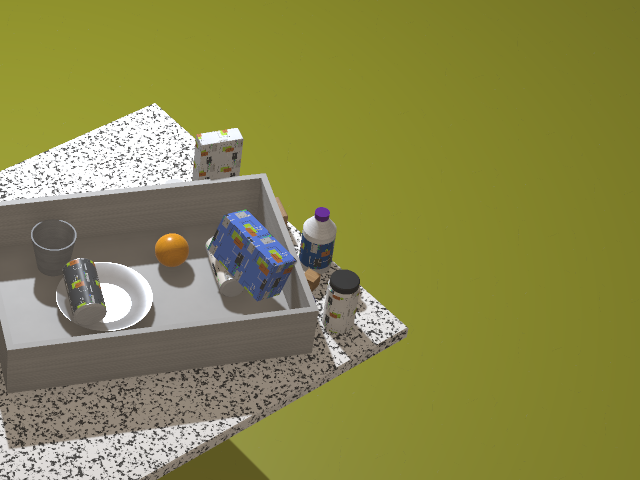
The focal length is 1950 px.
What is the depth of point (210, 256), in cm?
395.5
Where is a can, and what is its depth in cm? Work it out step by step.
Position in the image: (84, 291)
Opposite edges: (76, 259), (92, 323)
Span in pixels = √((92 − 76)² + (323 − 259)²) = 66 px
Real span ≈ 13.1 cm
Distance from the camera = focal length × real span ÷ span in pixels = 1950 × 13.1 ÷ 66 = 387.0 cm
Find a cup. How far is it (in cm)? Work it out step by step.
Position in the image: (53, 245)
Opposite edges: (54, 219), (54, 275)
Span in pixels = 275 − 219 = 56 px
Real span ≈ 11.2 cm
Distance from the camera = focal length × real span ÷ span in pixels = 1950 × 11.2 ÷ 56 = 390.0 cm
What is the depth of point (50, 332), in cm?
380.1
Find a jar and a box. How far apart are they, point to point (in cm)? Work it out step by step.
Jar: at (341, 301), depth ≈ 382.1 cm
Box: at (251, 255), depth ≈ 384.2 cm
Difference in the image plane ≈ 19.8 cm
Depth difference = 384.2 − 382.1 = 2.1 cm
Distance = √(difference in the image plane² + depth difference²) = √(19.8² + 2.1²) = 19.9 cm
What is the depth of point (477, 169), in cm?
549.0
